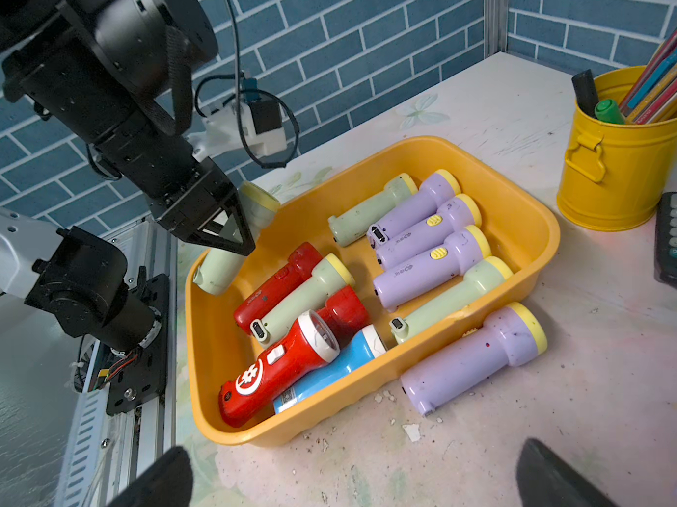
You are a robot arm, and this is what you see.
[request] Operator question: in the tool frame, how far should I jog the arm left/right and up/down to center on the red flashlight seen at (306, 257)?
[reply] left 47 mm, down 76 mm
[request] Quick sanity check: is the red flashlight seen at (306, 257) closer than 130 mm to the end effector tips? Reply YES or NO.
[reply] NO
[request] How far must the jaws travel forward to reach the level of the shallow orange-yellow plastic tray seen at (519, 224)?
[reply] 254 mm
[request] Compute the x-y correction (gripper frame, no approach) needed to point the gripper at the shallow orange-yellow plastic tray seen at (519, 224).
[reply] right 172 mm, down 25 mm
